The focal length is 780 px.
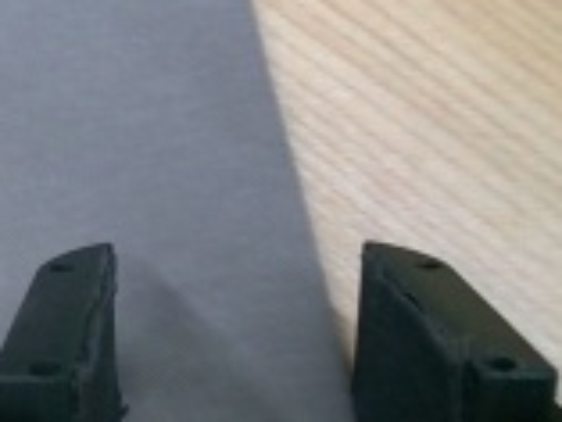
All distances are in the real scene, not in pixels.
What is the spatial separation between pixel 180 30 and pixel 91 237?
4.1 centimetres

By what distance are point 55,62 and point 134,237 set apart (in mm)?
35

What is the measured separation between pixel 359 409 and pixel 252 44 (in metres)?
0.067

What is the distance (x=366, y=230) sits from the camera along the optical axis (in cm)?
12.7

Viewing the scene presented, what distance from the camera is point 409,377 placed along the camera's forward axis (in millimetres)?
84

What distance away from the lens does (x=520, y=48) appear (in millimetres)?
141

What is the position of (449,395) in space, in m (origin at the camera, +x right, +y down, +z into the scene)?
(0.015, 0.017, 0.075)

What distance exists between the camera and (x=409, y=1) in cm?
14.2

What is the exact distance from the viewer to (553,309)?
4.98 inches

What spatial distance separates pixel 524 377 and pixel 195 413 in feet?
0.195

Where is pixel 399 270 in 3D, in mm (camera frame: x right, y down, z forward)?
(13, 7, 92)

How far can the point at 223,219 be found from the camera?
0.128 m

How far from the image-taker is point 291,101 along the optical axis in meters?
0.133

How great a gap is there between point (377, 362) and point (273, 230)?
40 millimetres

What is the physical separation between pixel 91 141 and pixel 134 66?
0.016 meters

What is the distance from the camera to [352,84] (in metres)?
0.135

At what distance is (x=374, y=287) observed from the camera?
0.093 m

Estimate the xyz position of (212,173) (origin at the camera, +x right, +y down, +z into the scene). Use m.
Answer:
(-0.012, -0.006, 0.130)
